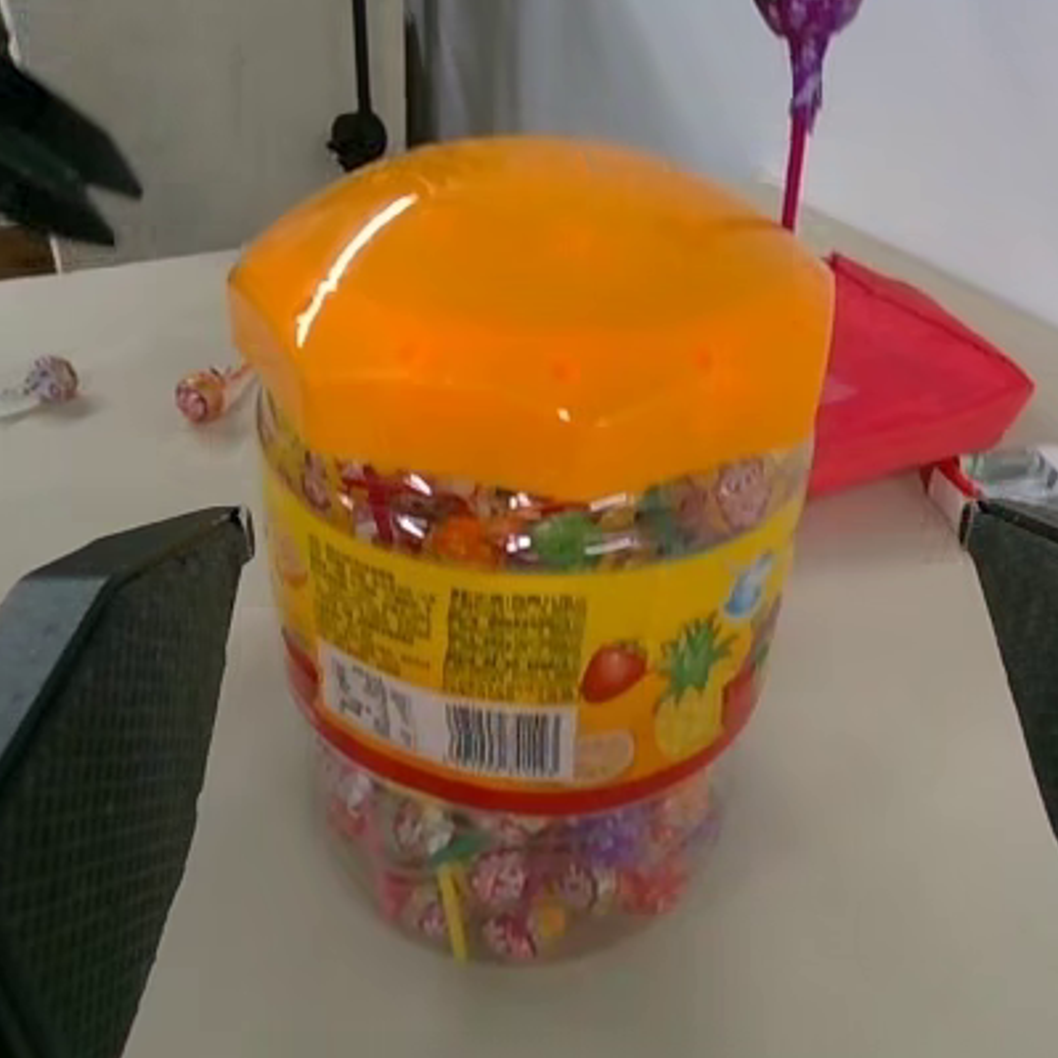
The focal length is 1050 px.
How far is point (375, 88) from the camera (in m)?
1.27
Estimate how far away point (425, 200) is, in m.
0.23
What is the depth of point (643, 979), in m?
0.31
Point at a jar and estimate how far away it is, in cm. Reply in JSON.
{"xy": [529, 536], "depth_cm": 21.8}
